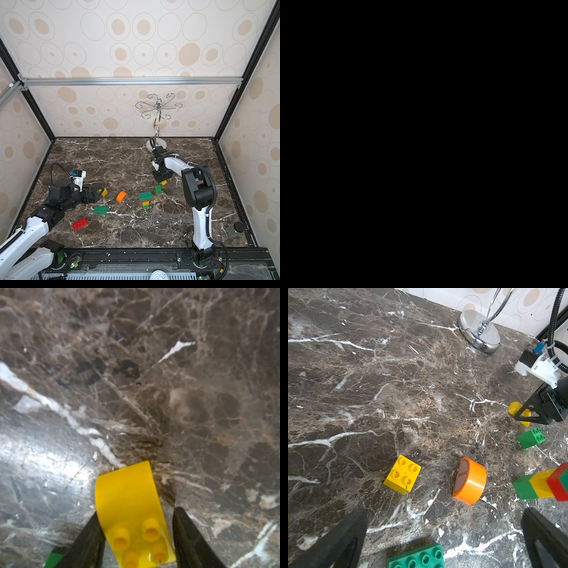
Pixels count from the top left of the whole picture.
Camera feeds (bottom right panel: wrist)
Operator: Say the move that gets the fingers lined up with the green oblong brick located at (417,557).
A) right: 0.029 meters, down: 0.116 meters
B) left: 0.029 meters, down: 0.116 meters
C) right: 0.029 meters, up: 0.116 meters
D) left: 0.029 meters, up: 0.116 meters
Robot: B
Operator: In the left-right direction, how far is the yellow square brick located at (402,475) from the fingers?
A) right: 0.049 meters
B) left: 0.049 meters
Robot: B
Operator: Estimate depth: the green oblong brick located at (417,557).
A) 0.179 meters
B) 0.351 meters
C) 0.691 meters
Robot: A
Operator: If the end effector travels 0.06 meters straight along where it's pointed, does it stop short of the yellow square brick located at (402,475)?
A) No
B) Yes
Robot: B
